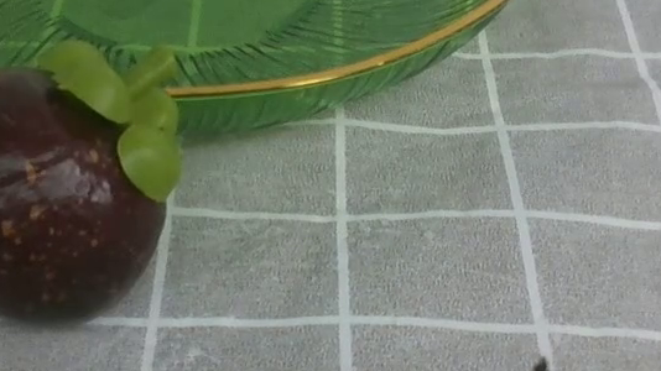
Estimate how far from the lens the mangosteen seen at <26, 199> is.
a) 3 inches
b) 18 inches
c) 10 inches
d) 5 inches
c) 10 inches
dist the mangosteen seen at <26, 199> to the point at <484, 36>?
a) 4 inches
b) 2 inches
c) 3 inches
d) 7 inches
d) 7 inches
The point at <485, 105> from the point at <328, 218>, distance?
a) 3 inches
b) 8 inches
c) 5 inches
a) 3 inches
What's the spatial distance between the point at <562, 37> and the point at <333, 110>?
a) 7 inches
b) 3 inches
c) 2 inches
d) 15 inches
b) 3 inches
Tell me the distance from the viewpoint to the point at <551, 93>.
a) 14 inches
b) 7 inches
a) 14 inches
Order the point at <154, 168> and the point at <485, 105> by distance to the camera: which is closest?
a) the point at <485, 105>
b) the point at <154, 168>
b) the point at <154, 168>
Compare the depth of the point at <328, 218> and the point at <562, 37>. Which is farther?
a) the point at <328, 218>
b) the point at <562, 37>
b) the point at <562, 37>
